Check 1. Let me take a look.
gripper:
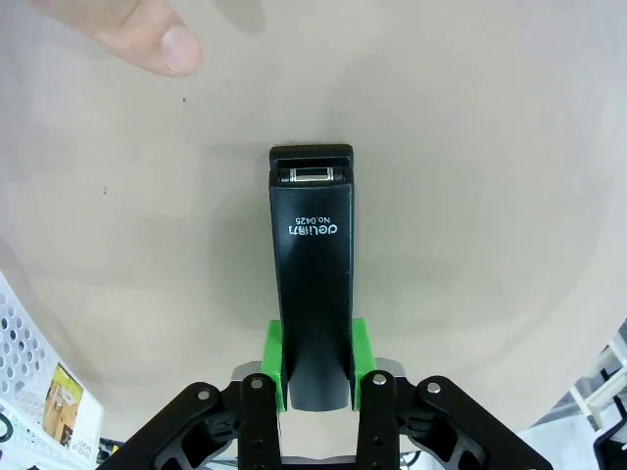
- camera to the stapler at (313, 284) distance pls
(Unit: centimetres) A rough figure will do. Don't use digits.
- Twelve centimetres
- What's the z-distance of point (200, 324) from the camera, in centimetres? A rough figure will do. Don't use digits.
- Twenty centimetres
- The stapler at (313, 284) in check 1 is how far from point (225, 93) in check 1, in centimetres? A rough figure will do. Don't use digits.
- Eight centimetres
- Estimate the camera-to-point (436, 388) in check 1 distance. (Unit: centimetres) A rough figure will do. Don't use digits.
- Nine centimetres
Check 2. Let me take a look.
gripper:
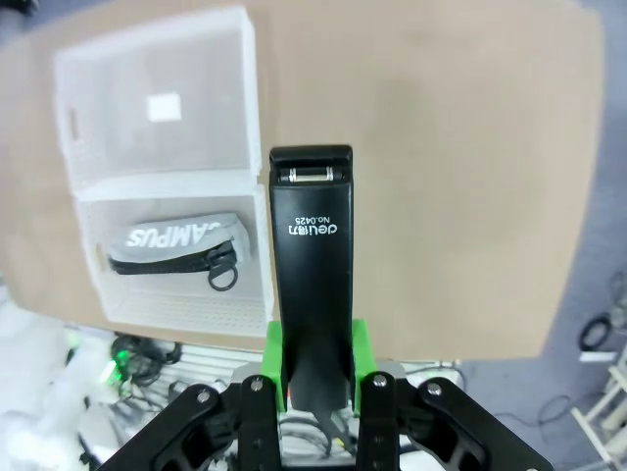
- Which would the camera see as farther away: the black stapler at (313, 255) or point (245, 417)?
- The black stapler at (313, 255)
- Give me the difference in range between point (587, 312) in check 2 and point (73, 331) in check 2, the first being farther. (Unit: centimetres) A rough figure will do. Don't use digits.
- Sixty-eight centimetres
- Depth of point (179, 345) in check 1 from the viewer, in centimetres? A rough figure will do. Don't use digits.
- Twenty-two centimetres
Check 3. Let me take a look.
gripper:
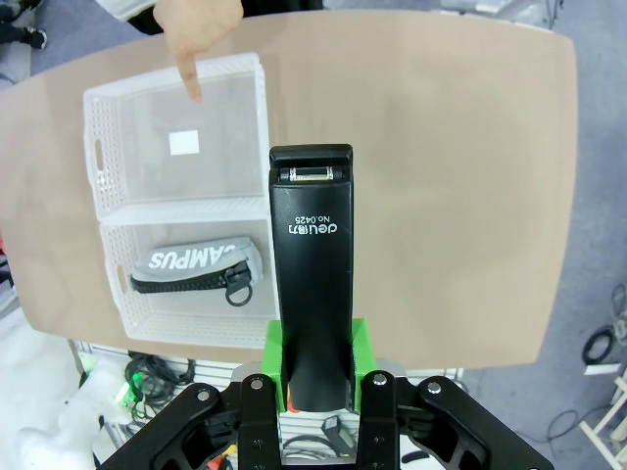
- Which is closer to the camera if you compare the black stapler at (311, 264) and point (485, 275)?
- The black stapler at (311, 264)
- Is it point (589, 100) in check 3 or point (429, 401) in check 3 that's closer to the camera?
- Point (429, 401) in check 3
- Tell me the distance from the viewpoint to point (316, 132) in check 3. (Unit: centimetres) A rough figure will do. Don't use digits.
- Fifty centimetres
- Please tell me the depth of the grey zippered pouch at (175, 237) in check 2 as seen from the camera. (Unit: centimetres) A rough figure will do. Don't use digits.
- Forty-eight centimetres
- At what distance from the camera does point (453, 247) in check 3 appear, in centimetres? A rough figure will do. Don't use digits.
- Fifty-three centimetres
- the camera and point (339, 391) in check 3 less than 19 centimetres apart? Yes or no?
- Yes
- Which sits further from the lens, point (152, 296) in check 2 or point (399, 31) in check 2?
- Point (152, 296) in check 2
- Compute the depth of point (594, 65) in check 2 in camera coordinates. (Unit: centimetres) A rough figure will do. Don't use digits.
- Thirty-five centimetres
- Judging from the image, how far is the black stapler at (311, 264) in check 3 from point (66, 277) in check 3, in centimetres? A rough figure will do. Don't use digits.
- Seventy-four centimetres
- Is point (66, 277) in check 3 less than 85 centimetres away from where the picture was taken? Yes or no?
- Yes
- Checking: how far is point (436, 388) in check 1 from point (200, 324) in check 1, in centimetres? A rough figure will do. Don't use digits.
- Fifteen centimetres
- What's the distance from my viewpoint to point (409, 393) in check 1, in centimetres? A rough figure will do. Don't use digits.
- Ten centimetres
